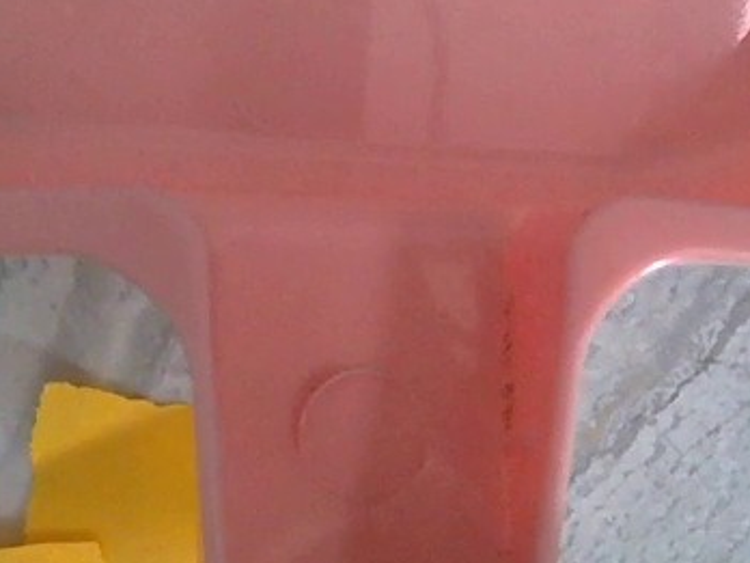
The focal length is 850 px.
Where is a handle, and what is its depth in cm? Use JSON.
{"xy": [389, 352], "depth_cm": 5.7}
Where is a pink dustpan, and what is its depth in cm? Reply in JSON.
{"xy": [382, 89], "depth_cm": 9.5}
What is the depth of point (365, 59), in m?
0.09
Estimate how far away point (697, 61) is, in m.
0.10
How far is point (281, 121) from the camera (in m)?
0.10
